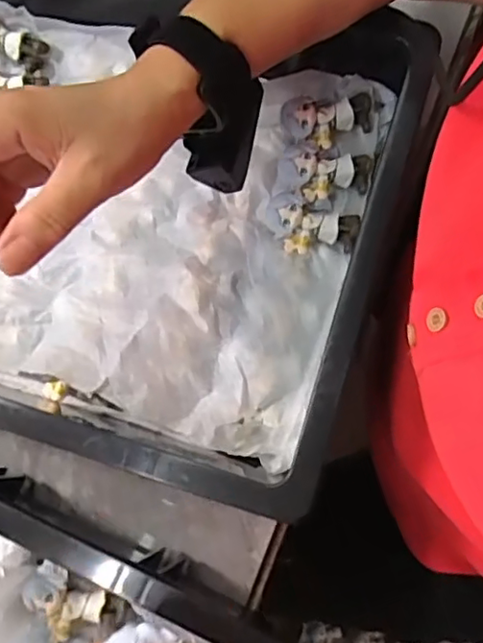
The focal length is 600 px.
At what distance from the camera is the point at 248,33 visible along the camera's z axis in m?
0.315

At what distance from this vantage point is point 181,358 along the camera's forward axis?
412mm

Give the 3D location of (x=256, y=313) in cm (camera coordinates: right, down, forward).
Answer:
(1.1, -0.6, 40.0)

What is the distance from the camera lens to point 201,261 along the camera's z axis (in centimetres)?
42.6

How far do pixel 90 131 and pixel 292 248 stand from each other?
162 mm

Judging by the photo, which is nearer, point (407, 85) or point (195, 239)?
point (407, 85)

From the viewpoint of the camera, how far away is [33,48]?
45.5cm

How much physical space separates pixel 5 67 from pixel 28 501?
1.045 ft

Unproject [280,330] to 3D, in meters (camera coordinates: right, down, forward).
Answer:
(0.027, 0.006, 0.401)

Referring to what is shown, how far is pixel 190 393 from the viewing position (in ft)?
1.318

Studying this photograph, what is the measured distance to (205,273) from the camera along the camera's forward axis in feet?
1.380

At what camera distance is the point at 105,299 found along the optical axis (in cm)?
42.8

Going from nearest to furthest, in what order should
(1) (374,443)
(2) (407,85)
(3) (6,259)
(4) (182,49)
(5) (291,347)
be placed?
(3) (6,259) → (4) (182,49) → (2) (407,85) → (5) (291,347) → (1) (374,443)

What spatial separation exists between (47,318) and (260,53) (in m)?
0.231

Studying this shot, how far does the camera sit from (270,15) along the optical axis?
313 mm

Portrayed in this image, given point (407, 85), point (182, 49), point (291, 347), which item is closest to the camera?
point (182, 49)

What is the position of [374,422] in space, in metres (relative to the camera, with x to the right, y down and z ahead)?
(0.114, 0.086, 0.506)

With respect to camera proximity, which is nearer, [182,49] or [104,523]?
[182,49]

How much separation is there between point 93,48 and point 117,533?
13.72 inches

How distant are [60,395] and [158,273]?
10.6 cm

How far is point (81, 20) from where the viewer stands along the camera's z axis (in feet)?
1.475

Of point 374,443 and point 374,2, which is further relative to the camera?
point 374,443

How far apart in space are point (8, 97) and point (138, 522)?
11.29 inches
